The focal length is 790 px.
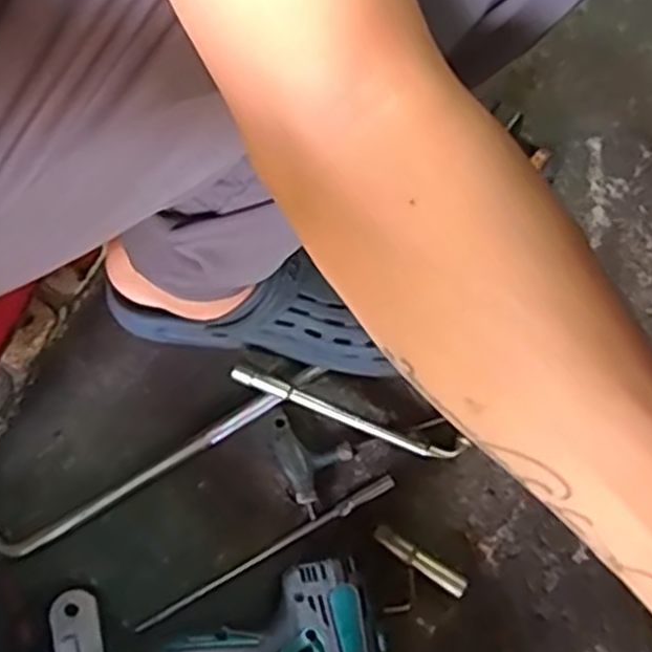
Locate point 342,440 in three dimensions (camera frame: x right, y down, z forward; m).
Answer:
(0.013, 0.088, 0.609)

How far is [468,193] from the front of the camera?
0.873ft

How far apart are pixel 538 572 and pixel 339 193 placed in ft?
1.360

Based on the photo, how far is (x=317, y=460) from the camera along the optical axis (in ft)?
1.971

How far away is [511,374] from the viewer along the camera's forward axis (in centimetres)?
26.9

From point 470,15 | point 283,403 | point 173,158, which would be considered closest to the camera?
point 470,15

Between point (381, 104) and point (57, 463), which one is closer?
point (381, 104)

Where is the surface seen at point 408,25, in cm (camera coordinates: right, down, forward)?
(2.7, -10.0, 26.4)

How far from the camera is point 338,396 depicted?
62.7 centimetres

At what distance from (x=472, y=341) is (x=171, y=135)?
0.599 ft

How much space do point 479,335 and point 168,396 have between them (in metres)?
0.403

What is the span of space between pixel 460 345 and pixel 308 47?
11.1 cm

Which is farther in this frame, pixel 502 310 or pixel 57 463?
pixel 57 463

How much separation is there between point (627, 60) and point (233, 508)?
1.741 feet

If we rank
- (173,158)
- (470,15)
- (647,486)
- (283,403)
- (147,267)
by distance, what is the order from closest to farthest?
(647,486) < (470,15) < (173,158) < (147,267) < (283,403)

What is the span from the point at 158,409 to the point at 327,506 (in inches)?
6.04

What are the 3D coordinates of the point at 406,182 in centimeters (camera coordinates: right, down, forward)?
(2.7, -4.8, 26.8)

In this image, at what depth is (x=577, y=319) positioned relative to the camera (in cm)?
26.4

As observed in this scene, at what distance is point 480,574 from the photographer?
58.8cm

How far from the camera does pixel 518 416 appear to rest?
0.892 feet

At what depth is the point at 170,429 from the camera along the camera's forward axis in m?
0.621

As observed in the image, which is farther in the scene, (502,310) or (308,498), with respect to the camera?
(308,498)

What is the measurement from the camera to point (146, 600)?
57.5cm
